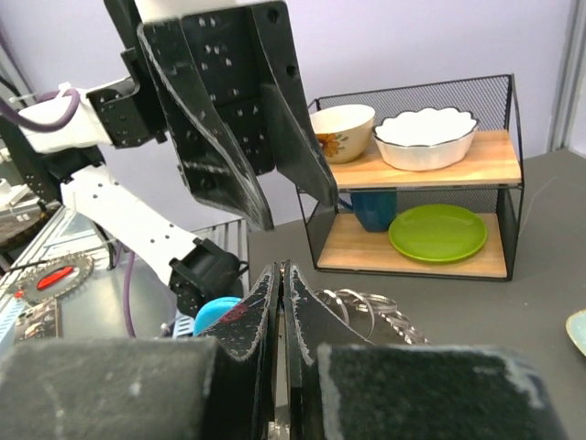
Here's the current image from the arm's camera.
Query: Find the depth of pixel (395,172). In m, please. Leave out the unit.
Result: 0.51
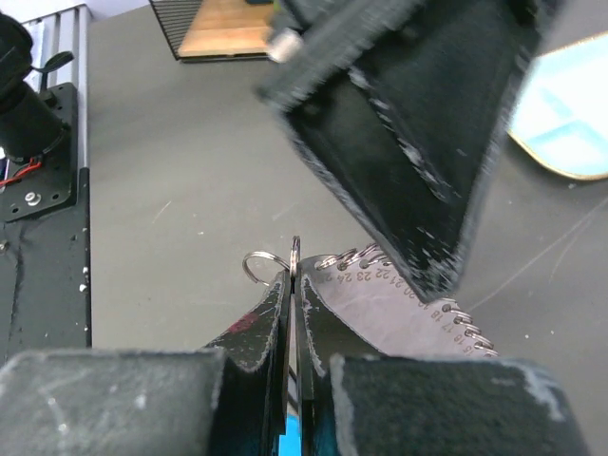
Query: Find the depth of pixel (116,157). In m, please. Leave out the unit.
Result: 0.39
